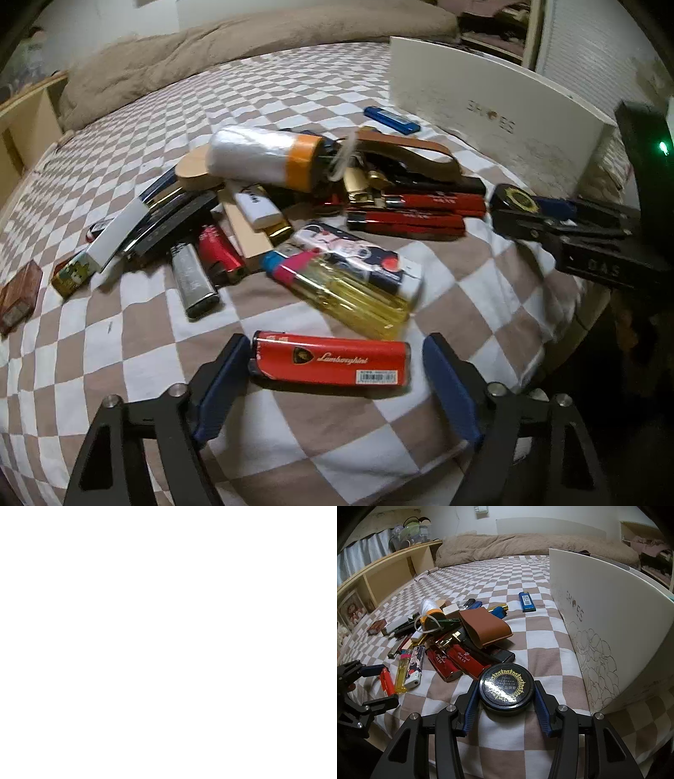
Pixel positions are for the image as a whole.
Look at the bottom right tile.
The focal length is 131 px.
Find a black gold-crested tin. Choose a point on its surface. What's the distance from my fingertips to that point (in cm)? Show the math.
Where the fingertips would meet: pixel (508, 686), depth ≈ 12.9 cm
Black gold-crested tin: pixel (505, 689), depth ≈ 10.2 cm
Forward = object depth - fingertip depth = 10.2 - 12.9 = -2.7 cm
Right of the fingertips ≈ -0.2 cm
Down from the fingertips ≈ -0.5 cm
Distance = √(forward² + right² + down²) = √((-2.7)² + (-0.2)² + (-0.5)²) = 2.8 cm
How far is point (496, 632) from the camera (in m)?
0.15
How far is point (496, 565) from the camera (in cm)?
58.5
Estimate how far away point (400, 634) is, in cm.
21.6
